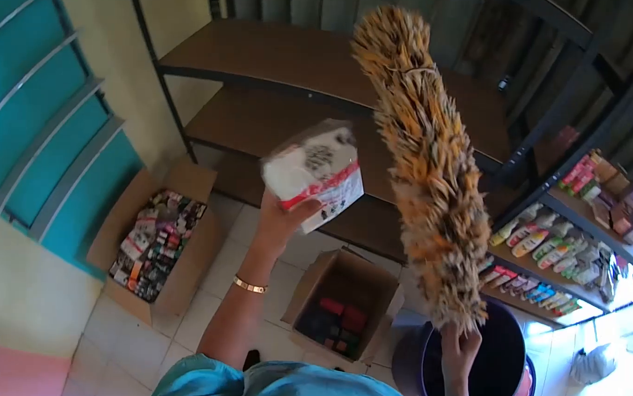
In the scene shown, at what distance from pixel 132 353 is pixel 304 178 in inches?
52.49

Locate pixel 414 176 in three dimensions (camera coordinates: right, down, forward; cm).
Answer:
(10.9, -2.5, 30.6)

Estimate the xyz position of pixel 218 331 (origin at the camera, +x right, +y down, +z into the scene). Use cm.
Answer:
(-13.1, 17.5, 33.3)

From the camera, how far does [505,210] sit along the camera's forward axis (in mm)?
785

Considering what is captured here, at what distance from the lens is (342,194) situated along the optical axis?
391 millimetres

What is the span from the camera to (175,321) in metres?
1.130

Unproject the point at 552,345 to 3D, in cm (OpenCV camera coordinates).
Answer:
(150.7, 86.2, 114.8)

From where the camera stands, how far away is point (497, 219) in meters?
0.833

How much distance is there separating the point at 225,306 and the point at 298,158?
0.698 feet

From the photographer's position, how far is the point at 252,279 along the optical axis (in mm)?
358

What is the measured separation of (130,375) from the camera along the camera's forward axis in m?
0.933

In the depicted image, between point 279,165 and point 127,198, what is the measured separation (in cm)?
124.7

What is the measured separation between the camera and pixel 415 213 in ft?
0.994

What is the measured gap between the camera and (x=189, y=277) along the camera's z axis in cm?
115.7

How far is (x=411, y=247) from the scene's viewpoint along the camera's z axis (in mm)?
333
